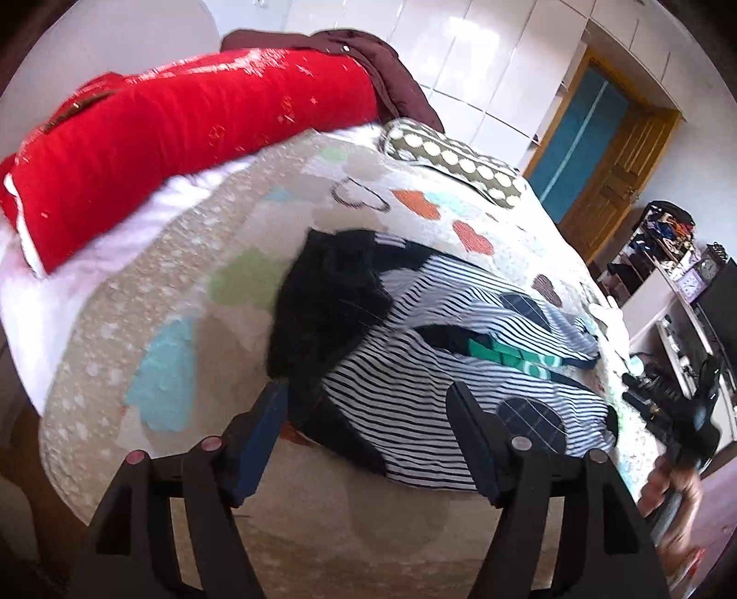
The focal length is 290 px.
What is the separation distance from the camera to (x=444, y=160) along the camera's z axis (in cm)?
64.4

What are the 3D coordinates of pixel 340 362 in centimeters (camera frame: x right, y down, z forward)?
(-2.2, 5.0, 22.1)

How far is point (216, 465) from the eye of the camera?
0.061 m

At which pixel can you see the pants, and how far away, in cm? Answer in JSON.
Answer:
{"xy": [415, 369], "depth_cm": 24.0}

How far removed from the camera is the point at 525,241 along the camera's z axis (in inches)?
22.39

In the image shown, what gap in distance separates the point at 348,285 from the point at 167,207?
0.281m

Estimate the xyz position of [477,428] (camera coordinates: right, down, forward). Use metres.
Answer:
(0.035, 0.041, 0.080)

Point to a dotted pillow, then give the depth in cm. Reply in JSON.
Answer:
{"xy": [451, 156], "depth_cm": 63.6}

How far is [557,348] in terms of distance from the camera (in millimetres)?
315

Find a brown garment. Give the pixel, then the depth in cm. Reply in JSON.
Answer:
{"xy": [391, 78], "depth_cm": 69.9}

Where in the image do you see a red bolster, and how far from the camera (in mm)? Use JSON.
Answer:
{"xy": [183, 129], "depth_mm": 275}

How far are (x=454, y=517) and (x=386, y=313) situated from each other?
0.195 metres

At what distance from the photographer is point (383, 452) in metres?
0.184

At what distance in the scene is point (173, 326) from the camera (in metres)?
0.195

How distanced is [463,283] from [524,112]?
211.2 centimetres

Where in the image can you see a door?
(614, 156)

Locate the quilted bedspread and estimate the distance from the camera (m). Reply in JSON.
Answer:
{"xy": [183, 277], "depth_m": 0.235}

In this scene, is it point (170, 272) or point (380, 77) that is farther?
point (380, 77)

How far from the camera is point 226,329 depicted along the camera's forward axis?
216 mm

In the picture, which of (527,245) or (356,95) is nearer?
(527,245)

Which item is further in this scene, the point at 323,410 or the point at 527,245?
the point at 527,245

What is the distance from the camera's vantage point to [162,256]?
0.791 feet

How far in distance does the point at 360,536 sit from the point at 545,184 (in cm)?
349.2
